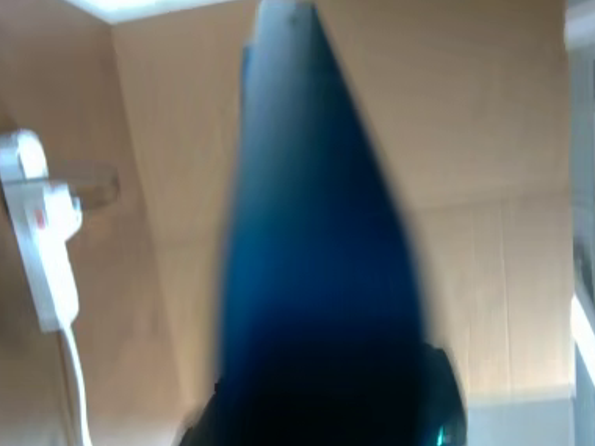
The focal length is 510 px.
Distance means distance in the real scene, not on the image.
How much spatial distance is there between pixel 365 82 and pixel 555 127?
13.15 inches

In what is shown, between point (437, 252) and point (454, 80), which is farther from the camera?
point (437, 252)

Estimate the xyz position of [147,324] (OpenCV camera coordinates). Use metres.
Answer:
(-0.267, 0.182, 0.889)

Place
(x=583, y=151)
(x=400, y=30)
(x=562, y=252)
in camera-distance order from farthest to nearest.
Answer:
1. (x=583, y=151)
2. (x=562, y=252)
3. (x=400, y=30)

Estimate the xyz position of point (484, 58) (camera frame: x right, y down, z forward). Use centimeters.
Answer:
(31.3, -27.6, 87.9)

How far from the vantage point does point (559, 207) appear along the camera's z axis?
0.93 metres

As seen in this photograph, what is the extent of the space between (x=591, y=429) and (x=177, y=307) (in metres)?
3.60

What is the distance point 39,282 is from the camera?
53.5 cm

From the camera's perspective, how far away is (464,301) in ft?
3.16

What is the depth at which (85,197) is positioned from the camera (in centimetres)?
70.9

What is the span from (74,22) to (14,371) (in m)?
0.53

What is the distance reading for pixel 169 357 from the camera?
0.98 metres

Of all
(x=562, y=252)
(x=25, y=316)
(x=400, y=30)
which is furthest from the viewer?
(x=562, y=252)

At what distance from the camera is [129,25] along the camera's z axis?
2.956 ft

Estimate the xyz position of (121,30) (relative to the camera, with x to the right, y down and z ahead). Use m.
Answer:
(-0.316, -0.344, 0.903)

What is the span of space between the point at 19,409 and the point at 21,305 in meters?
0.10

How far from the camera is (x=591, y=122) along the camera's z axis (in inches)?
122.21

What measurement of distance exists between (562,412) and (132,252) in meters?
3.65

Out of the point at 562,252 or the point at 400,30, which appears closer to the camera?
the point at 400,30

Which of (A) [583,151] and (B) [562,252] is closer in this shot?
(B) [562,252]

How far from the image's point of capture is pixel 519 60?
877 millimetres

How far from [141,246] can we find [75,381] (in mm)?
346

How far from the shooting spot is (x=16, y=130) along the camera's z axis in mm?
561
